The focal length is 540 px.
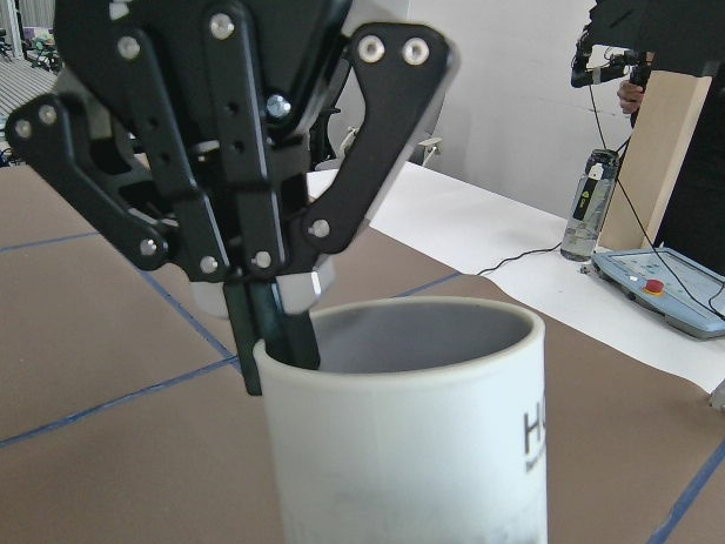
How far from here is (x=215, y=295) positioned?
160 millimetres

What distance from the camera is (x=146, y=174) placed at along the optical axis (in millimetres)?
161

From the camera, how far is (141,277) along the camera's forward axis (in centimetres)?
73.4

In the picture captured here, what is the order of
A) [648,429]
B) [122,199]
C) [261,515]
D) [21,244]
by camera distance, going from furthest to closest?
[21,244] → [648,429] → [261,515] → [122,199]

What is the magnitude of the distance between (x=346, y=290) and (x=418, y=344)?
567 millimetres

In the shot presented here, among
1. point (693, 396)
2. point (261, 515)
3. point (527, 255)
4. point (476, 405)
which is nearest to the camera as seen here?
point (476, 405)

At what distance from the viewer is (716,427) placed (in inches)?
22.17

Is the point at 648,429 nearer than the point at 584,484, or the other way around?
the point at 584,484

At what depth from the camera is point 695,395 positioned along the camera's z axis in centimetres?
60.6

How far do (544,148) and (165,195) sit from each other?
2.771 meters

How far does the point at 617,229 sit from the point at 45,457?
3.891ft

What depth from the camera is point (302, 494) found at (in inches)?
5.56

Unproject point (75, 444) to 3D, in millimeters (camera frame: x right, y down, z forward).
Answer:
(-246, 148, 464)

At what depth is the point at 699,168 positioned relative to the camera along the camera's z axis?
4.453 ft

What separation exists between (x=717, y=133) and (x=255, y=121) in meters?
1.497

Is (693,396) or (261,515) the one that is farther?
(693,396)

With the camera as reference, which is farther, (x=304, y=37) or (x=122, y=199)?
(x=122, y=199)

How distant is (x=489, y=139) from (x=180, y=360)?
8.529 ft

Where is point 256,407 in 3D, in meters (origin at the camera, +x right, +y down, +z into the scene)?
(-0.103, 0.132, 0.529)

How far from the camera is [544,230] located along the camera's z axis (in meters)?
1.353

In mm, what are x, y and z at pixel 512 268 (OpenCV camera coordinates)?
(313, -7, 1133)

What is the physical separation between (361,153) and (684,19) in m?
1.204

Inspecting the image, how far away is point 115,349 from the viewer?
58.9 cm
